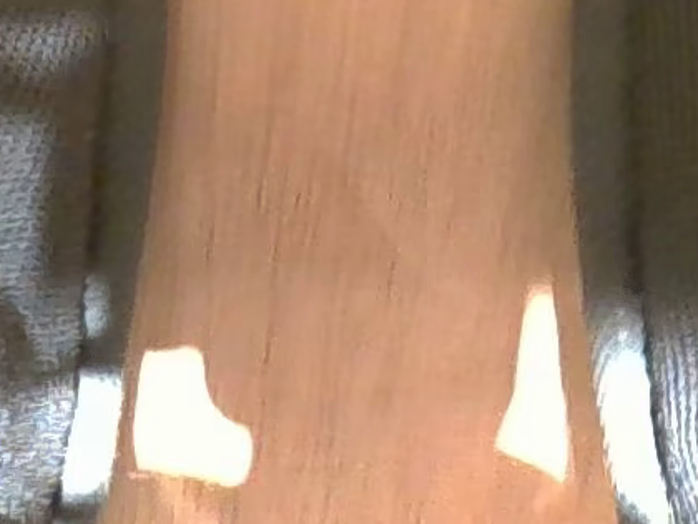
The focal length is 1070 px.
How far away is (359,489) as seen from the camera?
0.14 m

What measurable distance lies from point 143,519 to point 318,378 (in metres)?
0.03

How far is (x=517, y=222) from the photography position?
0.437 ft

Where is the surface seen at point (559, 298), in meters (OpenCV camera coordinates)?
(0.026, 0.005, 0.135)

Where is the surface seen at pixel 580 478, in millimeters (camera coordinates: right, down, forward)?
(30, 28, 140)

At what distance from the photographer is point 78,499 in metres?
0.13

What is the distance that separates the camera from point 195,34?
0.416ft

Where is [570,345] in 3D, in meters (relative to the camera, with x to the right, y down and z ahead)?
(0.028, 0.011, 0.136)

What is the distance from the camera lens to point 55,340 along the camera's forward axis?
115mm

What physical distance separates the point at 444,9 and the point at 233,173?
0.03 meters

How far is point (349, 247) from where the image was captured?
0.437ft

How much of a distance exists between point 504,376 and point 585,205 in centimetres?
2.4

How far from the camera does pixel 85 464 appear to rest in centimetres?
12.7

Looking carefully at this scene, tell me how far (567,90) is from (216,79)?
0.04 m

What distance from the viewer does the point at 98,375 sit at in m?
0.13

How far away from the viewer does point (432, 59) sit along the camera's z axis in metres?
0.13
